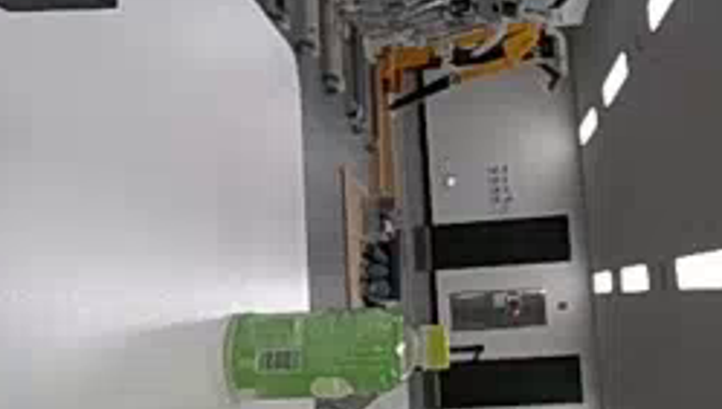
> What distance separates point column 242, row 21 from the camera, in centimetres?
about 52 centimeters
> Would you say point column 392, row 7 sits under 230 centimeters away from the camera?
no
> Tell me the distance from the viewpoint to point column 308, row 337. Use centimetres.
about 42 centimeters
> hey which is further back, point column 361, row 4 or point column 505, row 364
point column 505, row 364
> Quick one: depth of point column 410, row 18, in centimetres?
about 420 centimeters
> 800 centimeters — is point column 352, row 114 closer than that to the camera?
yes
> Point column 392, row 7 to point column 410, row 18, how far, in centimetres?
about 14 centimeters
